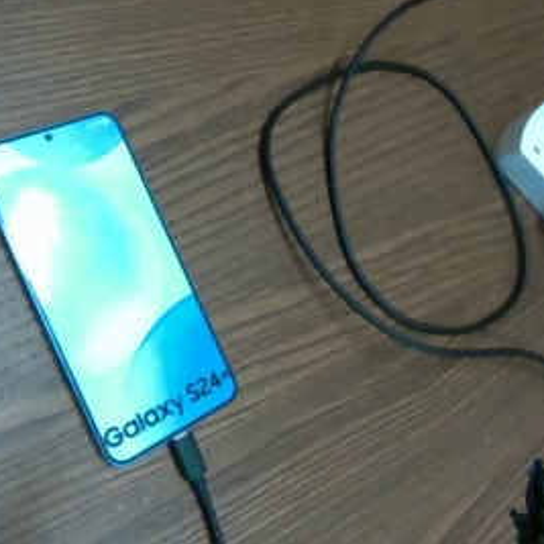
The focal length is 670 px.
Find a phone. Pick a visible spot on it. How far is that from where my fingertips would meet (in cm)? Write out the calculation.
Where the fingertips would meet: at (210, 496), depth ≈ 9.5 cm
Phone: at (109, 288), depth ≈ 31.2 cm
Ahead = object depth - fingertip depth = 31.2 - 9.5 = 21.7 cm
Right of the fingertips ≈ -5.0 cm
Down from the fingertips ≈ -2.2 cm
Straight-line distance = √(ahead² + right² + down²) = √(21.7² + (-5.0)² + (-2.2)²) = 22.4 cm
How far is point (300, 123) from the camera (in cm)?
39.7
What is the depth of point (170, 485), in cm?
31.4
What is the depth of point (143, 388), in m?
0.309
